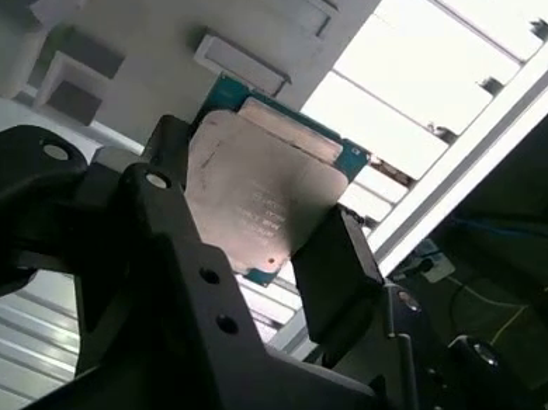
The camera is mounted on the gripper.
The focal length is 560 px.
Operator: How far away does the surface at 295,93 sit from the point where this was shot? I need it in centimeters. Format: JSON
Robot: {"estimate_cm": 34.3}
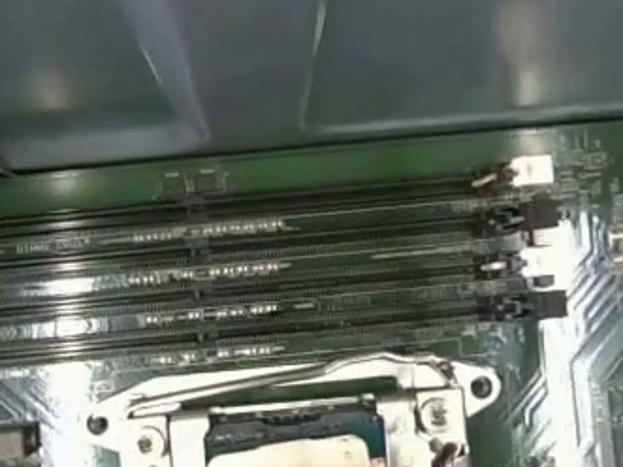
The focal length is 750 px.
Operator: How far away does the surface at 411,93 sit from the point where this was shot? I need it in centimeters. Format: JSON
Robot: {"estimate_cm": 15.7}
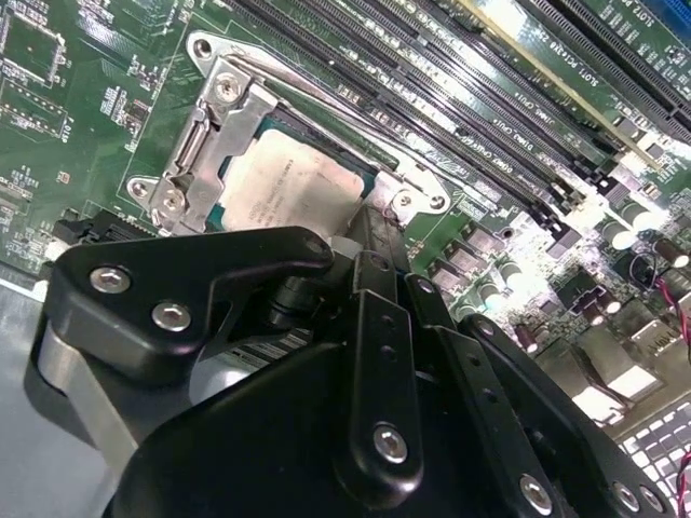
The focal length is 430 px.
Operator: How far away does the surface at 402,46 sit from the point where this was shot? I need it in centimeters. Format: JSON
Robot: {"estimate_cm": 13.1}
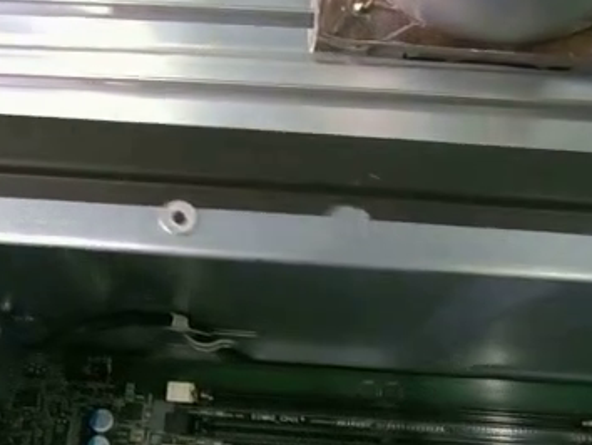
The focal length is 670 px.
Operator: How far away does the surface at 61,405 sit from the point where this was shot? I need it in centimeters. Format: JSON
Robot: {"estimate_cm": 22.1}
